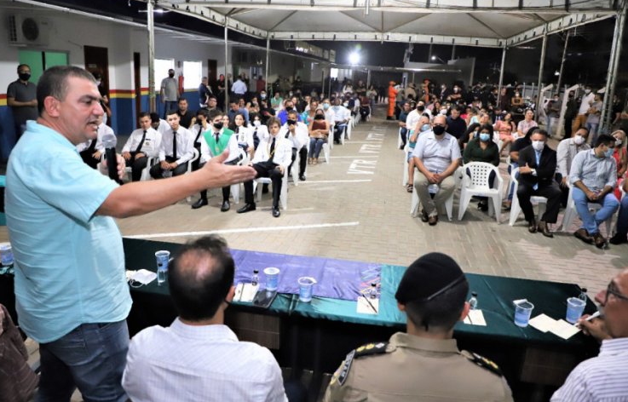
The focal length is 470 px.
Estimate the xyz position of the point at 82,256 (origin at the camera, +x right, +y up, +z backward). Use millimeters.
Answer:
(-864, -208, -1756)

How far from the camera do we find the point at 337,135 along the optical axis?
1363 centimetres

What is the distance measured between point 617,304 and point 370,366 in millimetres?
1015

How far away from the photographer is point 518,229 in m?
6.29

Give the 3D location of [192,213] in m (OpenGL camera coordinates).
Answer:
(-1.69, -0.17, -6.53)

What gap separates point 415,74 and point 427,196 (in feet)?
73.1

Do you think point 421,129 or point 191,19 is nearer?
point 421,129

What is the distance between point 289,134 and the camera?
7.90 metres

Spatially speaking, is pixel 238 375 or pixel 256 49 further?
pixel 256 49

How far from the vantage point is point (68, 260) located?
5.70ft

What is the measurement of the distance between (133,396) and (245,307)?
3.94ft

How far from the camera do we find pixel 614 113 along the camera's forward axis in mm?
13610

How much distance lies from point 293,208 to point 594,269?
386cm

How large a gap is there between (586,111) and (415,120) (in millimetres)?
6265

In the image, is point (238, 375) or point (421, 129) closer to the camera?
point (238, 375)

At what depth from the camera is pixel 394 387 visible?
1435 mm

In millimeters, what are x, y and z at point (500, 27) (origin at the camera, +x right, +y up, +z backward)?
(4562, 4238, -11459)

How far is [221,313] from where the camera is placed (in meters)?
1.56

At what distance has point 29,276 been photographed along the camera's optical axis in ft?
5.82

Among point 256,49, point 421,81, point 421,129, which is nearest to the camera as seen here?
point 421,129

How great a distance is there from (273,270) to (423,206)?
4.02m

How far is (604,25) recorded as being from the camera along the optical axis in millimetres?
23493

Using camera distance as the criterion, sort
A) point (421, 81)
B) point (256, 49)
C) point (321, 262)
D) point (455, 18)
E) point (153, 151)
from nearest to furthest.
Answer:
point (321, 262) < point (153, 151) < point (455, 18) < point (256, 49) < point (421, 81)
